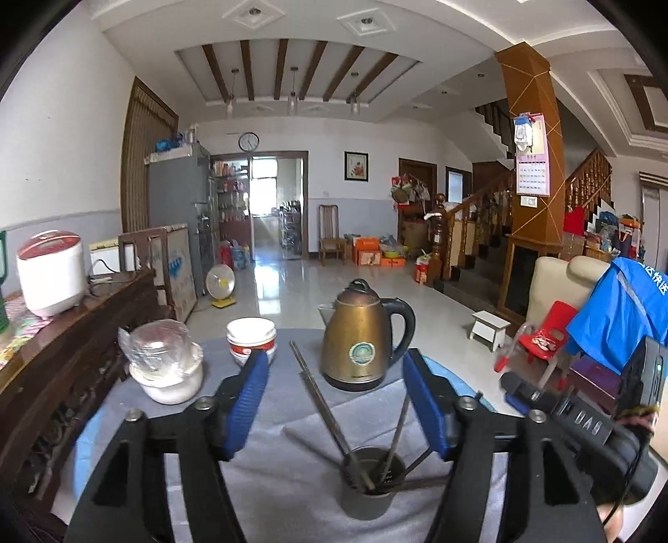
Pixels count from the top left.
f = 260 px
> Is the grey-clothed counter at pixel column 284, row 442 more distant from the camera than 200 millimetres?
Yes.
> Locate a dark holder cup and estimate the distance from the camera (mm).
column 367, row 488, 227 millimetres
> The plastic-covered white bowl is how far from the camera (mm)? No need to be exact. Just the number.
411
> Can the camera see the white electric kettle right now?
No.
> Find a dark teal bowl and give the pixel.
No dark teal bowl in view.
